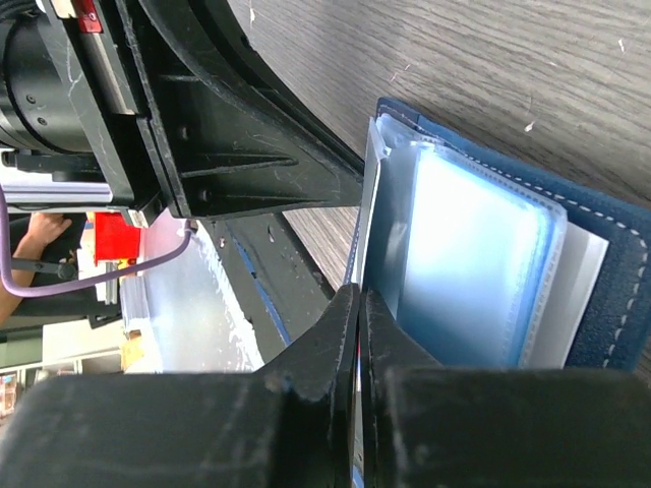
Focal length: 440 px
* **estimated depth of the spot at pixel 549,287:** 0.100 m
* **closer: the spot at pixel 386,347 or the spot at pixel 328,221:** the spot at pixel 386,347
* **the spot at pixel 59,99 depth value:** 0.178 m
